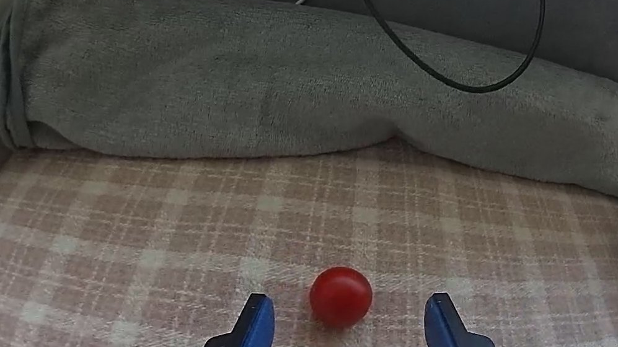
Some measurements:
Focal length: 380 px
Report the depth value at the red cherry tomato seen at (340, 305). I need it in centimetres. No need to be exact. Number only. -> 15
What distance separates the folded grey blanket seen at (295, 72) from the camera in centimetres? No need to be exact. Number only. -> 19
